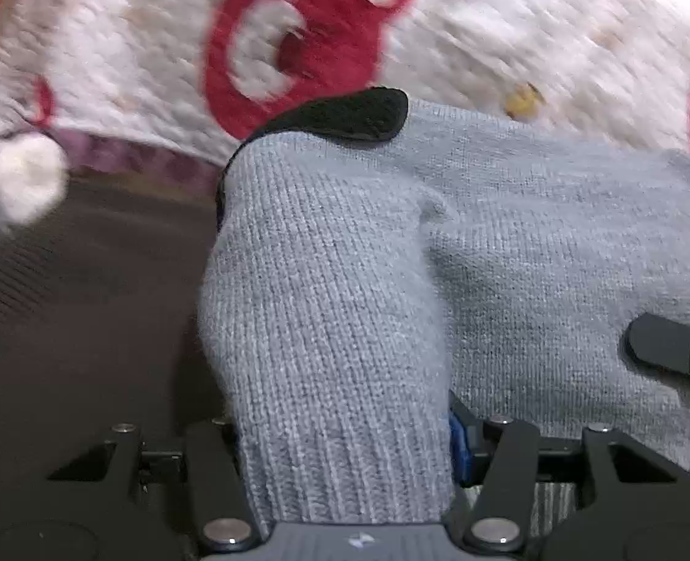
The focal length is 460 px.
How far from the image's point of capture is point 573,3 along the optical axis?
390 mm

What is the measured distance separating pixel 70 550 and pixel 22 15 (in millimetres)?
655

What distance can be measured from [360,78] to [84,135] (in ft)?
1.055

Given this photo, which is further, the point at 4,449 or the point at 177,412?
the point at 177,412

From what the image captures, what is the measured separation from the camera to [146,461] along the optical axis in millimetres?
84

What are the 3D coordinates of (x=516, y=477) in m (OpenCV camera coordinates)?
(0.031, 0.035, 0.073)

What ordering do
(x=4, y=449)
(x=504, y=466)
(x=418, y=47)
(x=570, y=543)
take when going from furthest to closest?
(x=418, y=47), (x=4, y=449), (x=504, y=466), (x=570, y=543)

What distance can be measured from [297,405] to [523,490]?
4.9cm

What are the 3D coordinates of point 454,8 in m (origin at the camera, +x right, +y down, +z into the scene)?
(0.110, -0.280, 0.403)

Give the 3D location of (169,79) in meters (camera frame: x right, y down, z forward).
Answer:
(-0.204, -0.234, 0.471)

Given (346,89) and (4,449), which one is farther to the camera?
(346,89)

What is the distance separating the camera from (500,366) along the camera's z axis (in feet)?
0.519

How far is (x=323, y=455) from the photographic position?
0.088 m

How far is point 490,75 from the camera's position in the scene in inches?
16.85

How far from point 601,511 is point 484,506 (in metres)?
0.020

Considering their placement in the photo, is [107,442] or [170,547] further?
[107,442]

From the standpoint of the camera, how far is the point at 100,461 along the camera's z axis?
0.262 ft

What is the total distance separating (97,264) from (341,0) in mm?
344

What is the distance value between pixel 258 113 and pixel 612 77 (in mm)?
399

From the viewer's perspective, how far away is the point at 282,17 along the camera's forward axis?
42.6 centimetres

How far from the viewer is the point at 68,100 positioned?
42.5cm

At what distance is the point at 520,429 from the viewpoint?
0.094m

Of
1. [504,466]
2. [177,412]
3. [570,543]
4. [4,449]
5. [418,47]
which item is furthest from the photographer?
[418,47]
